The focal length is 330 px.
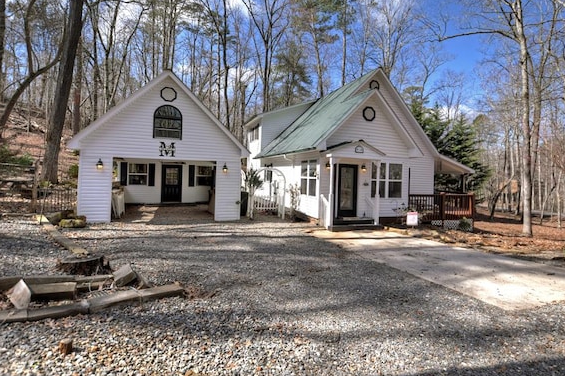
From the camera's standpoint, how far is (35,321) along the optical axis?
3.56 meters

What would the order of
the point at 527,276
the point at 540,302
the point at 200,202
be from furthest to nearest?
the point at 200,202 > the point at 527,276 > the point at 540,302

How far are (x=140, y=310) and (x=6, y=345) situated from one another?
126cm

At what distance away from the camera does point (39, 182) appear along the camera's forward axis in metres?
12.9

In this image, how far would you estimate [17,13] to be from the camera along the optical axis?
17347 millimetres

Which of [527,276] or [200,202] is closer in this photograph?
[527,276]

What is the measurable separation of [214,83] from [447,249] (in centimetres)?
2594

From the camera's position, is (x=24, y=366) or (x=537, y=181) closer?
(x=24, y=366)

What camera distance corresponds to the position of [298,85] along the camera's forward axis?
28.4 m

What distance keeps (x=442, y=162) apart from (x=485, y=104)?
5768 millimetres

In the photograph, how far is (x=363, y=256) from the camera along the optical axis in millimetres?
7897

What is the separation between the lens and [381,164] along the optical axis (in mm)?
13367

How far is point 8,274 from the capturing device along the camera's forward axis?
4.98m

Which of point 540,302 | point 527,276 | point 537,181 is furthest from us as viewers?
point 537,181

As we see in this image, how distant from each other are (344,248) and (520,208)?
23.4m

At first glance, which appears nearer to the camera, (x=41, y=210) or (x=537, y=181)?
(x=41, y=210)

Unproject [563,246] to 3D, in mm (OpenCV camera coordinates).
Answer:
(9845, 2045, 11140)

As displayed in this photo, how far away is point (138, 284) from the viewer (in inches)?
189

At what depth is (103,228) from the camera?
9946 mm

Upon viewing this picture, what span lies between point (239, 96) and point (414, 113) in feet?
61.1

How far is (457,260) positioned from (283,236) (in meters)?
4.71

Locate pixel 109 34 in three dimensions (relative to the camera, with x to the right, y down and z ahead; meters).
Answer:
(-12.55, -11.18, 24.20)

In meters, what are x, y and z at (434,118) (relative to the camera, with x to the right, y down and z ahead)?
(9.33, -4.27, 19.68)
